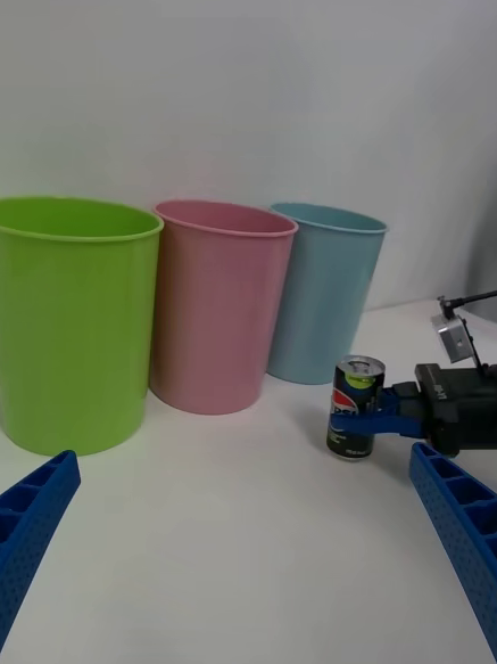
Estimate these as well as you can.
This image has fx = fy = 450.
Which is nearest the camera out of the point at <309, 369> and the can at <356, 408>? can at <356, 408>
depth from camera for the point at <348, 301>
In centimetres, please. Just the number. 59.0
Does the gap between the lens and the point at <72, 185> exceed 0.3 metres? Yep.
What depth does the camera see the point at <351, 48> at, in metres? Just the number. 0.631
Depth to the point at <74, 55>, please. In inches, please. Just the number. 17.3
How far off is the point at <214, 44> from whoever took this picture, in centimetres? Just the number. 51.4
